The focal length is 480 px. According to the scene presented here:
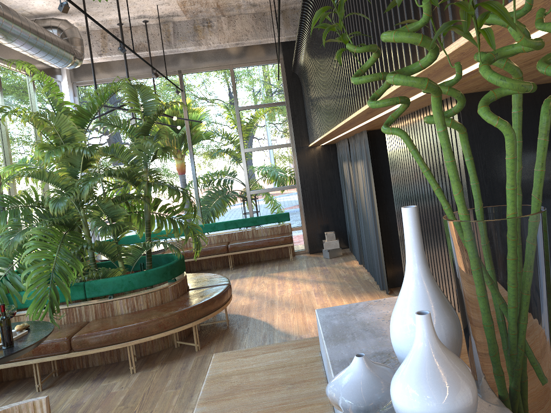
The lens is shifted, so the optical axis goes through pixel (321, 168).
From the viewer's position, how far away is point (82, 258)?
18.8 ft

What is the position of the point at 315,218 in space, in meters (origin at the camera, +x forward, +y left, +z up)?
(9.09, 0.11, -0.95)

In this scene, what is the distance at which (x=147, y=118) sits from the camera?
5474 mm

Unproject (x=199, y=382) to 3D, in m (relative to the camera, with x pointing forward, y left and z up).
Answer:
(4.06, 1.03, -1.82)

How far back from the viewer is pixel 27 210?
5.09 m

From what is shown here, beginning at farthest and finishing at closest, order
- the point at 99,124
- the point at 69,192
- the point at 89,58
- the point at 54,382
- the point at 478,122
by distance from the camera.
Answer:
the point at 89,58 > the point at 99,124 > the point at 69,192 > the point at 54,382 > the point at 478,122

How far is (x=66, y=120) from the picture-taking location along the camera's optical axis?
206 inches

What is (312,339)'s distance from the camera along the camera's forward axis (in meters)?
1.83

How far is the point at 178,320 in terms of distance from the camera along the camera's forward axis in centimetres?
459

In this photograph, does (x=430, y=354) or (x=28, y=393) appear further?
(x=28, y=393)

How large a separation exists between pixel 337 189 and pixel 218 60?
3328 mm

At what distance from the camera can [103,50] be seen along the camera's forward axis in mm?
8112

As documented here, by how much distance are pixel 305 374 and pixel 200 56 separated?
27.2ft

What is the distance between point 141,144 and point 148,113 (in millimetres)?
371

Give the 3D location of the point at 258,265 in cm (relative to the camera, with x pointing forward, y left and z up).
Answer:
(869, 114, -177)

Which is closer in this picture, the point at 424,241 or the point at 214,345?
the point at 424,241

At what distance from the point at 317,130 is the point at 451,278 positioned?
3969 millimetres

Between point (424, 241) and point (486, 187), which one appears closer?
point (486, 187)

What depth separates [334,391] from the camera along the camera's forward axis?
0.94 meters

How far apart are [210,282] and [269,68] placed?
4.85 metres

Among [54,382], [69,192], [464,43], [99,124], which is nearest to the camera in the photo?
[464,43]

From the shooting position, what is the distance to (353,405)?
2.97 feet

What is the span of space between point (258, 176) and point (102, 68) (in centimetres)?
351
